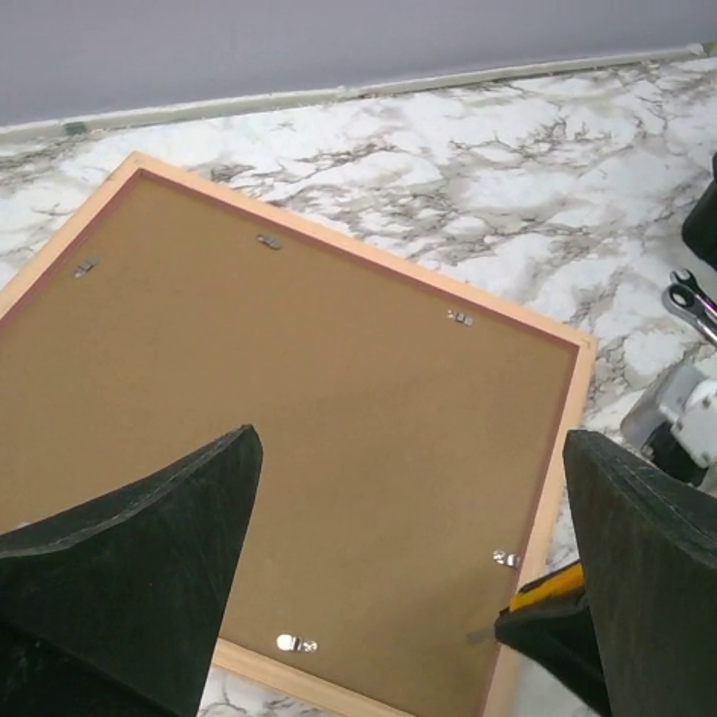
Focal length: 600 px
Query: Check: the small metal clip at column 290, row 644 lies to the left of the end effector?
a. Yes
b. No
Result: a
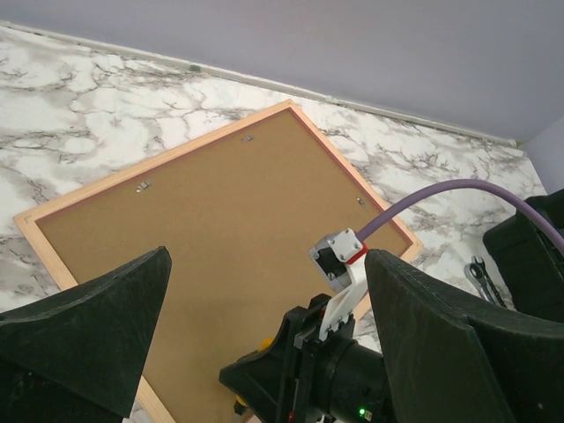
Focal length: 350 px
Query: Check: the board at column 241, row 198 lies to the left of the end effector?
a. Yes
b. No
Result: a
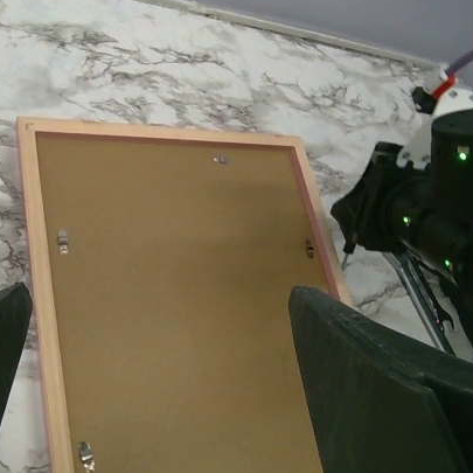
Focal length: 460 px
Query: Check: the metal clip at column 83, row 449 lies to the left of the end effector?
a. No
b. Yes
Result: b
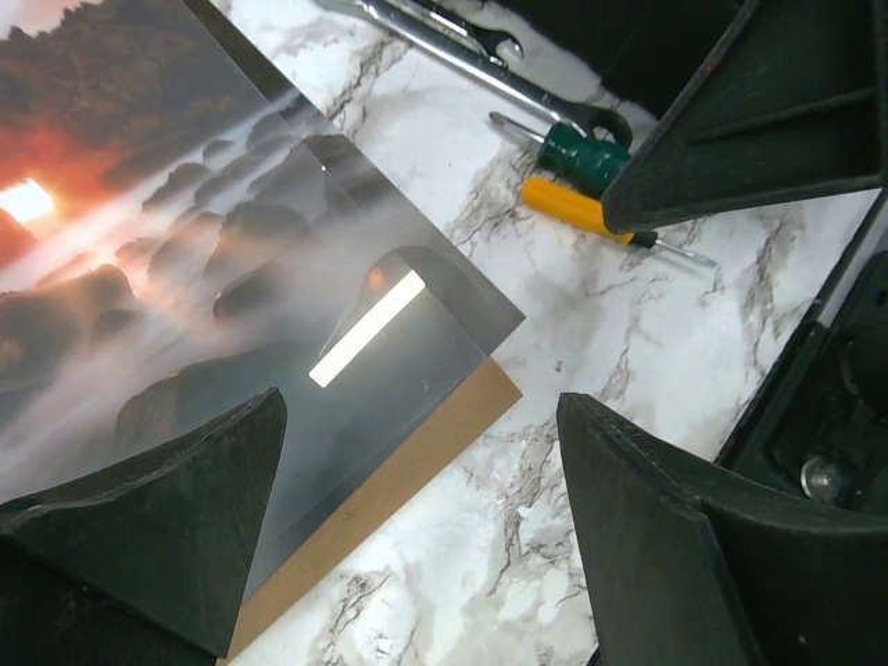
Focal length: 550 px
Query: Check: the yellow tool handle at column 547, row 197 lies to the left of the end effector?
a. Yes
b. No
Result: b
